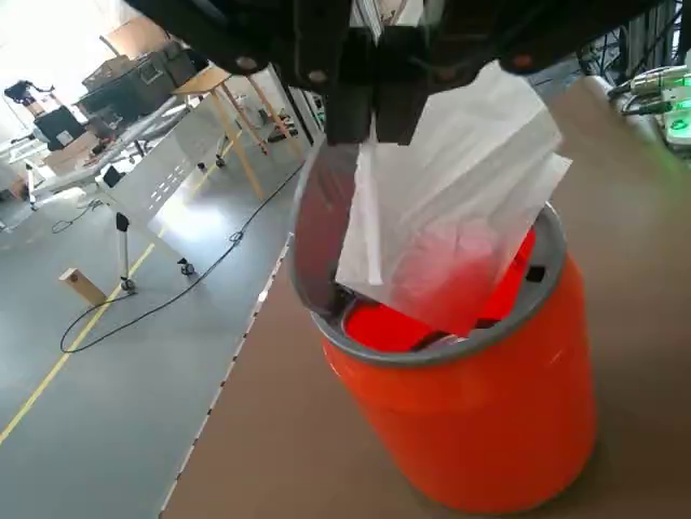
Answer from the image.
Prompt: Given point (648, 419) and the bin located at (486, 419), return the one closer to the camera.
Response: the bin located at (486, 419)

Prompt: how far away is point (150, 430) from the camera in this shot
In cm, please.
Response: 163.5 cm

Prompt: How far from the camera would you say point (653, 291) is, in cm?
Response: 40.8 cm

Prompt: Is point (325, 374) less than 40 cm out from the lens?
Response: no

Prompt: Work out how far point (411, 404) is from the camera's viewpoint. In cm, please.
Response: 23.6 cm

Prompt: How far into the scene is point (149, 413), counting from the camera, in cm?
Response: 170.0 cm

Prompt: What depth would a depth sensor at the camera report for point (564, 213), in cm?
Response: 53.0 cm

